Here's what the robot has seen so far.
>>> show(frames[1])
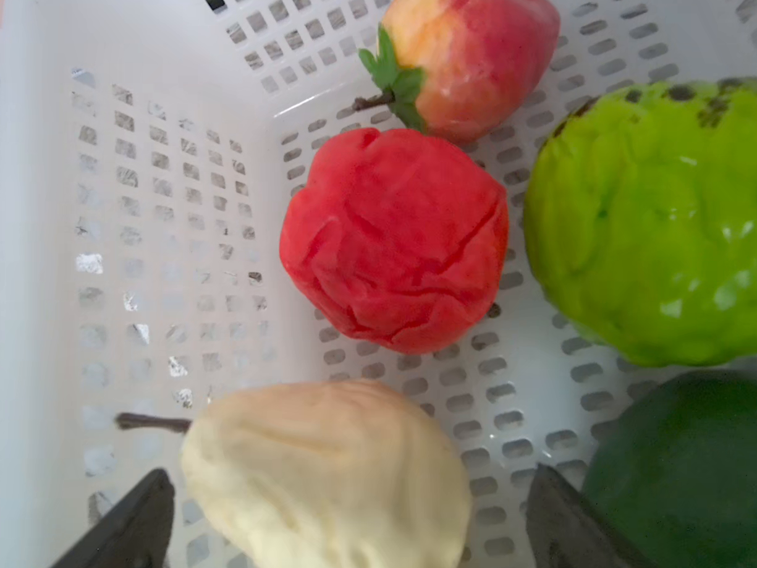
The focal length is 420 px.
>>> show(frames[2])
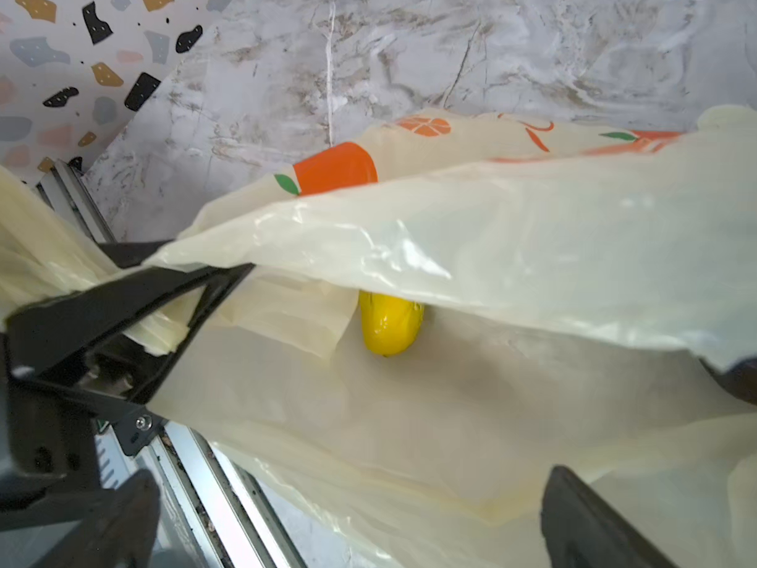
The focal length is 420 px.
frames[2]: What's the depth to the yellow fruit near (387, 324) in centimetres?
Maybe 30.0 cm.
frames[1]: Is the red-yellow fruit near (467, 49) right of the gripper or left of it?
For the red-yellow fruit near (467, 49), it's right.
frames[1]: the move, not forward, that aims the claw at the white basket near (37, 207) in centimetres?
Translate 8.6 cm to the left and 4.6 cm up.
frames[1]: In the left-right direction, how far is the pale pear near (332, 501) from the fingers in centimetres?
About 0.4 cm to the left.
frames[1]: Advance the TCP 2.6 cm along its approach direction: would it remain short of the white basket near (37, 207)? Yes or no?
yes
